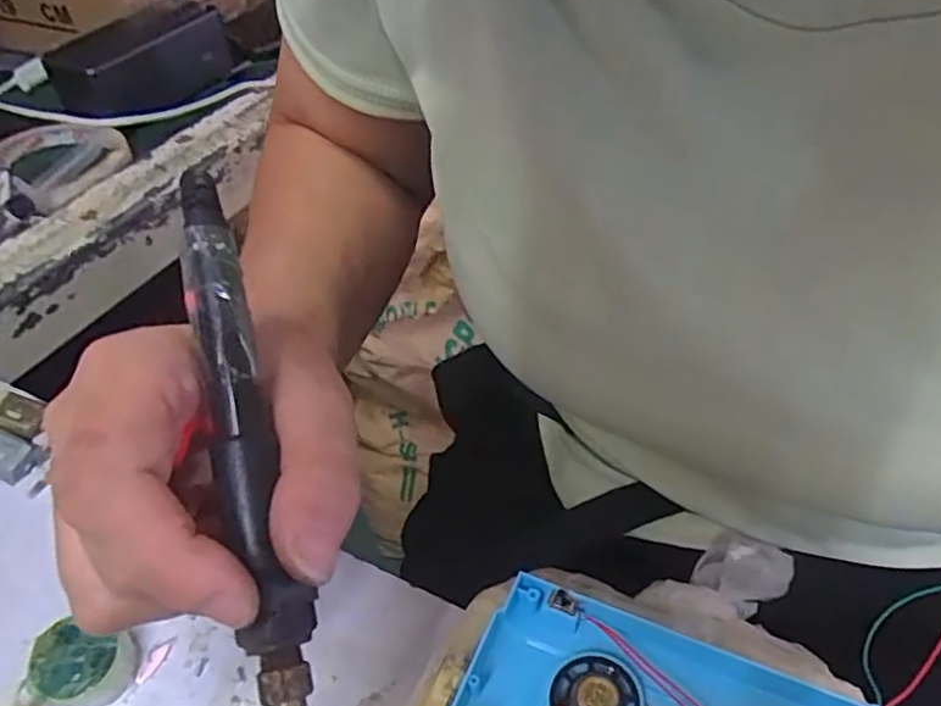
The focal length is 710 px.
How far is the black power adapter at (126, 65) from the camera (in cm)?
54.1
